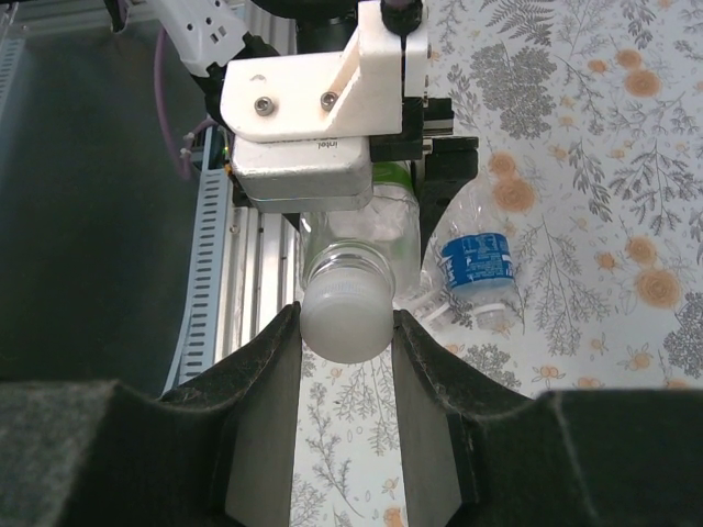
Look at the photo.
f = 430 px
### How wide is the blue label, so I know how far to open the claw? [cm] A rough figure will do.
approx. 4 cm

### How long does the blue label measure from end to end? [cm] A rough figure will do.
approx. 6 cm

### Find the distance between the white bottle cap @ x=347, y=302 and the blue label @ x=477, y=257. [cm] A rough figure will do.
approx. 30 cm

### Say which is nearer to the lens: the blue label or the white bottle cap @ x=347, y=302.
the white bottle cap

